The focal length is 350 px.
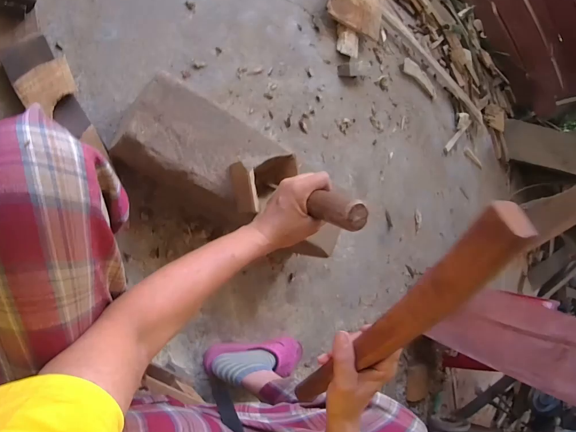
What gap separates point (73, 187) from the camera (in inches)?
7.17

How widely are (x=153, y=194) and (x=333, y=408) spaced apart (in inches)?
19.93

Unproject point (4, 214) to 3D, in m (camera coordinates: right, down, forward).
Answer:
(-0.157, 0.002, 0.149)

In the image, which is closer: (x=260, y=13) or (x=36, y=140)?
(x=36, y=140)

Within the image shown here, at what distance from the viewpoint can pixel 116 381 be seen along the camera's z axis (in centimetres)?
21.4

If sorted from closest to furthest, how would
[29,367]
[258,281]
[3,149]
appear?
[3,149] → [29,367] → [258,281]

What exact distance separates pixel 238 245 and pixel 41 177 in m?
0.261

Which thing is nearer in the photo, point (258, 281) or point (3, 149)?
point (3, 149)

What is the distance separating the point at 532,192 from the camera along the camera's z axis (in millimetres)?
2166

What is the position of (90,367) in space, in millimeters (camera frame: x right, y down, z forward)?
(-137, 114, 207)

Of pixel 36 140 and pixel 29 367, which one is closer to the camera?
pixel 36 140

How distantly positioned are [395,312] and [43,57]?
66.8cm

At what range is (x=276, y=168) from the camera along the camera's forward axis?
578 mm

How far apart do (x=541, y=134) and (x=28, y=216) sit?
231.6 centimetres

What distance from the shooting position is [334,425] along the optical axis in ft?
1.140

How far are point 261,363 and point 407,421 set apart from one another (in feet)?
1.071

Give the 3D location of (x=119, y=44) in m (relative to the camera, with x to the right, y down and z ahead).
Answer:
(-0.335, -0.347, 0.590)

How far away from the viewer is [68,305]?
0.205 metres

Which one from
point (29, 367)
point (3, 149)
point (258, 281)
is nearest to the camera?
point (3, 149)

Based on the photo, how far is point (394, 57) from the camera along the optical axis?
1.149 metres

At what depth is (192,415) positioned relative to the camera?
343 millimetres

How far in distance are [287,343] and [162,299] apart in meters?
0.535

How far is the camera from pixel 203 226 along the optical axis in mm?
697
